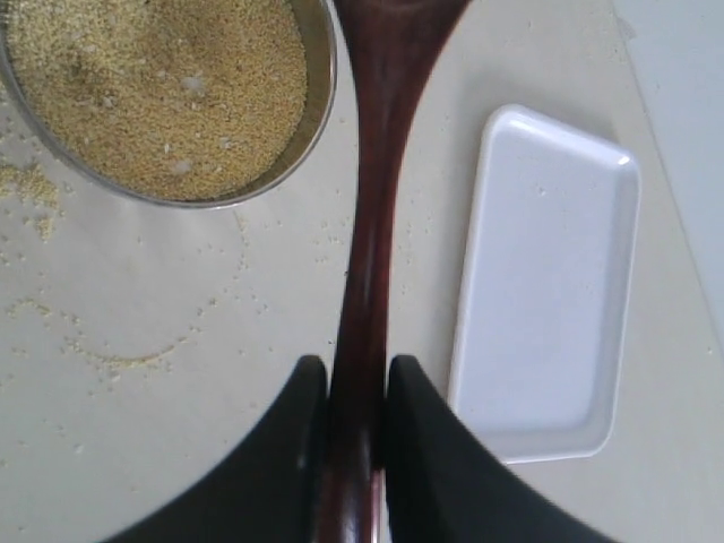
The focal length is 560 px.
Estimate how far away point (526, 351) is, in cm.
43.9
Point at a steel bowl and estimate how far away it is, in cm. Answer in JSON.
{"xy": [318, 33], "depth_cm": 27.2}
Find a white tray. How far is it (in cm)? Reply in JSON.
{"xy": [544, 294], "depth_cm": 44.8}
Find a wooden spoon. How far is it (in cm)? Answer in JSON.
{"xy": [396, 39], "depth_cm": 10.8}
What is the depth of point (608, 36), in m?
0.48
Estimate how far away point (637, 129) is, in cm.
51.3
